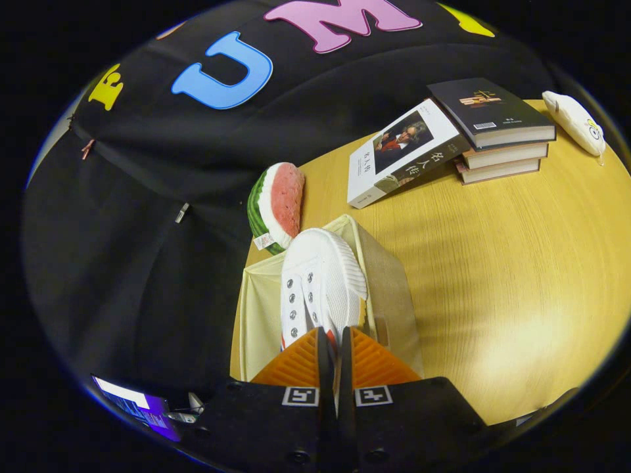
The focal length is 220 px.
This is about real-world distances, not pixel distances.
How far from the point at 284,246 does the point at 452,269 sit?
1.144 ft

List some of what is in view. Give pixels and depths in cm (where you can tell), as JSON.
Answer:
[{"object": "books", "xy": [495, 131], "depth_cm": 18.5}, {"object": "white canvas shoe", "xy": [318, 283]}, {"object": "smooth wooden table", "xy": [503, 263], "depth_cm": 21.5}, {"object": "open beige fabric box", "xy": [394, 296], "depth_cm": 21.7}]

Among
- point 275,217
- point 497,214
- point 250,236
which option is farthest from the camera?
point 250,236

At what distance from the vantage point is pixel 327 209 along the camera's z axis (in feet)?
1.73

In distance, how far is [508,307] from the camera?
7.17 inches

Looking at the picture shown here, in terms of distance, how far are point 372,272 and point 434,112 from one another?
13.67 inches

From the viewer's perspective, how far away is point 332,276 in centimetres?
15.1

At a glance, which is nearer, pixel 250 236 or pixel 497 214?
pixel 497 214

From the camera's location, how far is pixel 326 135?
2.130ft

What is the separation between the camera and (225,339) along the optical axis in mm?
798

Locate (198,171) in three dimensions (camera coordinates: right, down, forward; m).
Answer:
(-0.505, -0.322, 0.790)

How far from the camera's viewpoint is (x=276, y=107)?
561 mm

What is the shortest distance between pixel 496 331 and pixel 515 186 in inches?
10.67

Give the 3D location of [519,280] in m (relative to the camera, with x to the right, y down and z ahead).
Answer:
(0.272, 0.065, 0.186)

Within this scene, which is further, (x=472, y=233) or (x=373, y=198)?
(x=373, y=198)

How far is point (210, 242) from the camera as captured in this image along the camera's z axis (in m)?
0.93

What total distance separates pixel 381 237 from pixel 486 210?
0.20 meters

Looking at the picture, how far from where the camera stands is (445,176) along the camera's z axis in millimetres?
339
